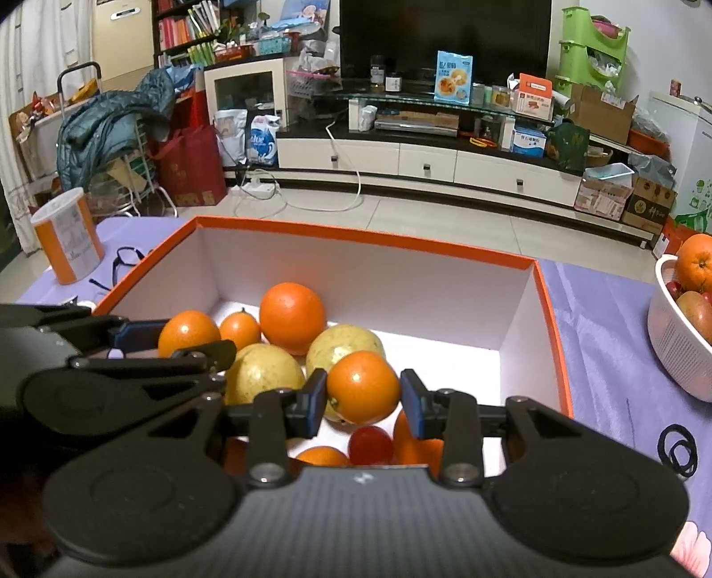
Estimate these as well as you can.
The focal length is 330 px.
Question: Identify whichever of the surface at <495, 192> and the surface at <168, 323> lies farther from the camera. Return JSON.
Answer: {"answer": "surface at <495, 192>"}

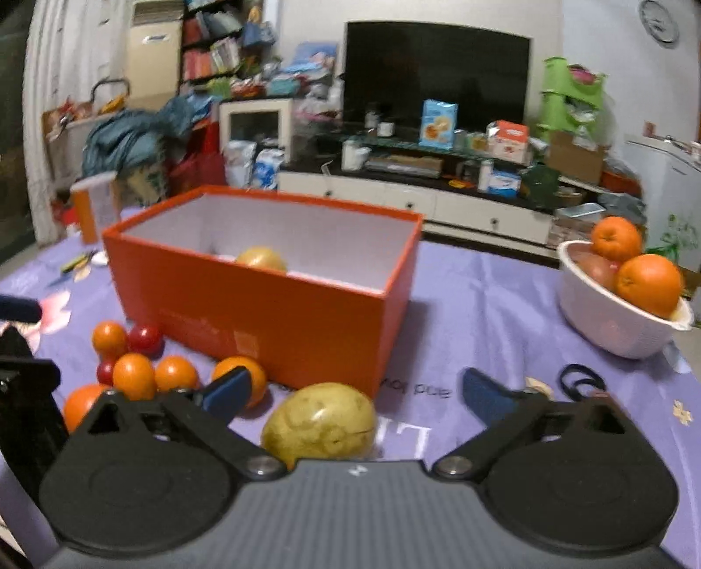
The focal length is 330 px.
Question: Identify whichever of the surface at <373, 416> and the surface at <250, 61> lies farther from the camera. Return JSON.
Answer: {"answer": "surface at <250, 61>"}

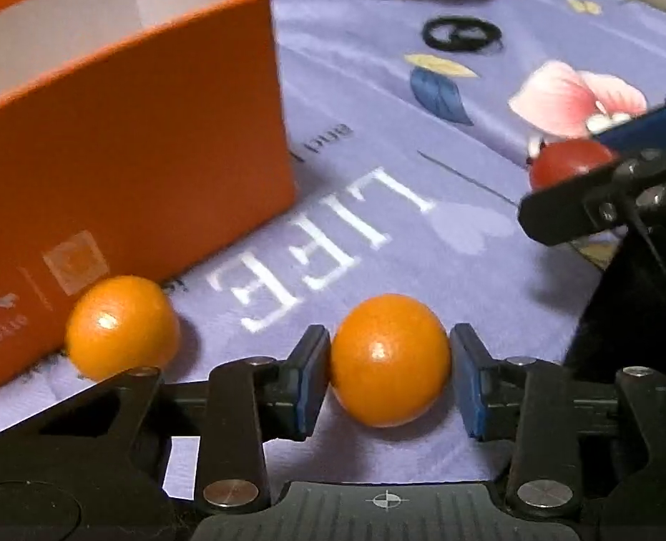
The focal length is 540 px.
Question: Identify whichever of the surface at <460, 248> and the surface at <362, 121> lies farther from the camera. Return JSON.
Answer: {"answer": "surface at <362, 121>"}

